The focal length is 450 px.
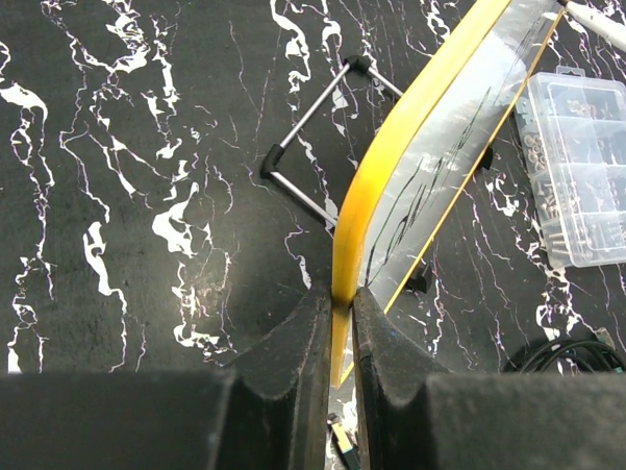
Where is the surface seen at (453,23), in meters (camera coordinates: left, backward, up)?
(-0.154, -0.479, 0.231)

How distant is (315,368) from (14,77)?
35.9cm

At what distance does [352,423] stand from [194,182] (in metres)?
0.22

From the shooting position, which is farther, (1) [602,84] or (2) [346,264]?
(1) [602,84]

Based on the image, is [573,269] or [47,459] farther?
[573,269]

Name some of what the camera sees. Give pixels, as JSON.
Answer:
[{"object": "clear parts box", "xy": [592, 171]}]

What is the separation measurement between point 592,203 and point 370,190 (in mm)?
431

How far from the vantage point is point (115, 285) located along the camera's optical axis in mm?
320

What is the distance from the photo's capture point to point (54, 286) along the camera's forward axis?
12.18 inches

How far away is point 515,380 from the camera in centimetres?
3.2

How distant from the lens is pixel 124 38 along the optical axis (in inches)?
14.46

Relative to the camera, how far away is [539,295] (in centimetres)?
42.4

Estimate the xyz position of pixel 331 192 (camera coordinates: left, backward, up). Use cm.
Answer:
(-1.7, -38.6, 3.6)

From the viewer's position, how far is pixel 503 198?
440mm

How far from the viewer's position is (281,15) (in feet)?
1.37

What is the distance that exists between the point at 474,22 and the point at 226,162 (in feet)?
0.95

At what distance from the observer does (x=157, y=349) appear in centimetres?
31.7

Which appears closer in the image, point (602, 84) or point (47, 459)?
point (47, 459)
